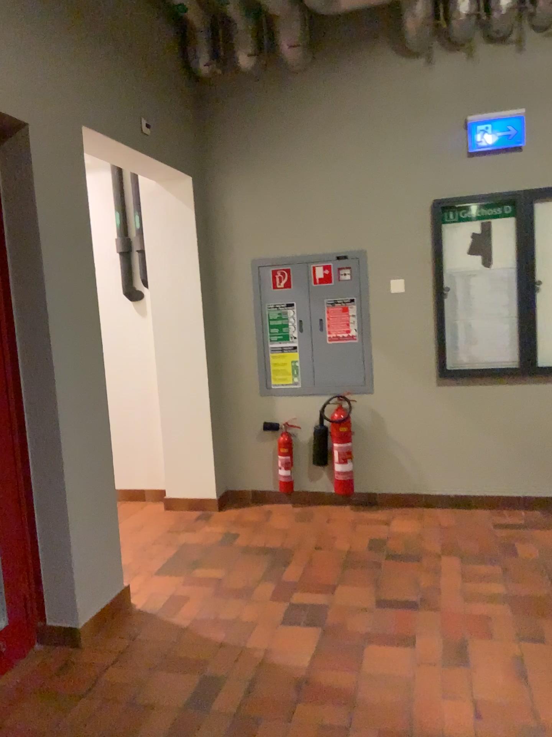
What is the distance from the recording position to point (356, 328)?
161 inches

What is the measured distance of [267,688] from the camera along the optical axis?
2.26 m

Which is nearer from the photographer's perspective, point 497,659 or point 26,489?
point 497,659

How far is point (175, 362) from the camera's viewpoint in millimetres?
4262

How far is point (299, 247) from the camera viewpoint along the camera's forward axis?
13.6 feet

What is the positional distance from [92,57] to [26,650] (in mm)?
2681

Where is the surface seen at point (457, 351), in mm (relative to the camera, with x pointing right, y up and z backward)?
(1174, 59, -3932)

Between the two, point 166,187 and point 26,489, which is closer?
point 26,489

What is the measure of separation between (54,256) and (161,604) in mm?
1701

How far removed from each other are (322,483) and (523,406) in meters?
1.42

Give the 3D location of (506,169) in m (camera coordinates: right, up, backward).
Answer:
(1.42, 1.17, -3.74)

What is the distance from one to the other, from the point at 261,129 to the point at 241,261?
892 millimetres

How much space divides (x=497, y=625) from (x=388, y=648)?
0.51m

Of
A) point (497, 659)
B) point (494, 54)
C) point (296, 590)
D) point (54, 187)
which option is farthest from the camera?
point (494, 54)

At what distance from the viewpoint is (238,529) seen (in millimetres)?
3855

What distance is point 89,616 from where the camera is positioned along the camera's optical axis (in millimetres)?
2770

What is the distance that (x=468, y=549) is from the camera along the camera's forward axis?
334 centimetres

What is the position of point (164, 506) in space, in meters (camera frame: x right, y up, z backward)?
(-0.80, -1.05, -4.39)

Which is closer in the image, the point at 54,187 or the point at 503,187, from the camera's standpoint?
the point at 54,187

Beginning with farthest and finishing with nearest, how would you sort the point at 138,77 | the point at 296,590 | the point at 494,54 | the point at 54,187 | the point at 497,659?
the point at 494,54
the point at 138,77
the point at 296,590
the point at 54,187
the point at 497,659

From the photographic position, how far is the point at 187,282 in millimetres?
4176

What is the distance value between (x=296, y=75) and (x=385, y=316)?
1681mm

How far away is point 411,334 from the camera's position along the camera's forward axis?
4.00 m
